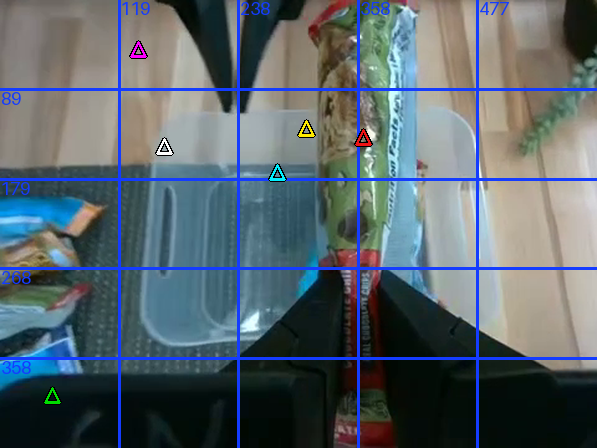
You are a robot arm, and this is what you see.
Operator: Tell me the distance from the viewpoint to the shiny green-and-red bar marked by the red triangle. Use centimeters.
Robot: 10.0 centimeters.
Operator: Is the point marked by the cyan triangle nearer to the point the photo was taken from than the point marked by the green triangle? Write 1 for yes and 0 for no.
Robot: 0
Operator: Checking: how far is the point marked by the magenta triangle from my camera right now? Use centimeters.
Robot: 36.9 centimeters.
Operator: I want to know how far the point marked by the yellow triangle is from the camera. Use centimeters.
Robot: Its depth is about 33.8 centimeters.
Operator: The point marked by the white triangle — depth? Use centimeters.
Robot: I'd estimate 34.0 centimeters.
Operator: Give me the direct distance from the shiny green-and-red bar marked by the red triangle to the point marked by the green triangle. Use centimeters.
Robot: Looks like 8.3 centimeters.
